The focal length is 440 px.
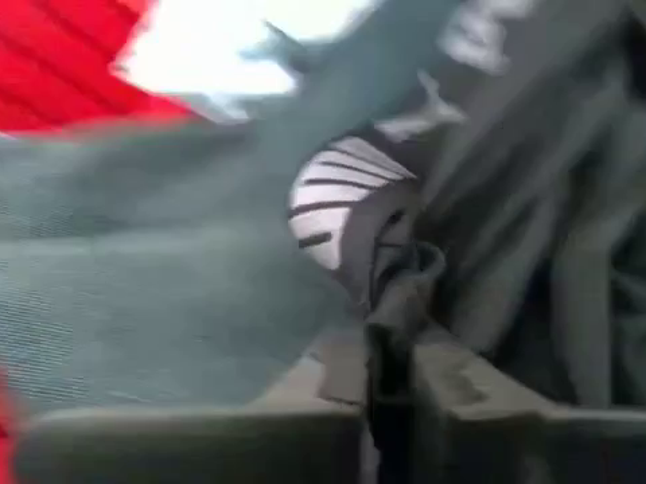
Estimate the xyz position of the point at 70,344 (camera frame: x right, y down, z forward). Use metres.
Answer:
(-0.079, 0.032, 0.138)

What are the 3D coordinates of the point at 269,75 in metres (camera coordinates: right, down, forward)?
(-0.026, -0.083, 0.218)

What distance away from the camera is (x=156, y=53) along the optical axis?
234 millimetres

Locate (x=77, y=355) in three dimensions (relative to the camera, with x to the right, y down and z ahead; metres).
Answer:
(-0.077, 0.036, 0.138)

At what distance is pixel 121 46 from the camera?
12.40 inches

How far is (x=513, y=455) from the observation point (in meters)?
0.040

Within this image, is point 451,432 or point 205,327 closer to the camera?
point 451,432

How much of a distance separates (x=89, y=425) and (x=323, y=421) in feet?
0.060

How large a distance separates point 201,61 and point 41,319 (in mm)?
149

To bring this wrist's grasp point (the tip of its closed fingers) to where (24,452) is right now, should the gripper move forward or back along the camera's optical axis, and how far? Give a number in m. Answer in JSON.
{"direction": "back", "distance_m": 0.073}

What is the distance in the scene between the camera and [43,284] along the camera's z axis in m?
0.144

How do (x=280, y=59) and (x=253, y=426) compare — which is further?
(x=280, y=59)

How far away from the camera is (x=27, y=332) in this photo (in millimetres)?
138

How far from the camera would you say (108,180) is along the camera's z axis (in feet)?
0.518

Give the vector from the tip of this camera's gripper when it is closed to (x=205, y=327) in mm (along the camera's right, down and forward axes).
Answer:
(-52, 8, 31)

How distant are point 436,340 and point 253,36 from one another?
198 millimetres

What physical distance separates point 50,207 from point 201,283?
63 mm

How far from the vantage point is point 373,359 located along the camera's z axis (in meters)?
0.076

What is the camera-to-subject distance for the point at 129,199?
15.7 centimetres

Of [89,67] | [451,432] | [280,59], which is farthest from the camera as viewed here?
[89,67]

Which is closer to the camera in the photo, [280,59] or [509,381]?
[509,381]

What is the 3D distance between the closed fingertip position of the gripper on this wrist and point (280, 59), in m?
0.159

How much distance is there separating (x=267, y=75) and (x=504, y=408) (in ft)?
0.659

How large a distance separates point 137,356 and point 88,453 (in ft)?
0.372

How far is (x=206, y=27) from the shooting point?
231mm

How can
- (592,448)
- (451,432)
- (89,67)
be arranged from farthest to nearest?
(89,67) → (451,432) → (592,448)
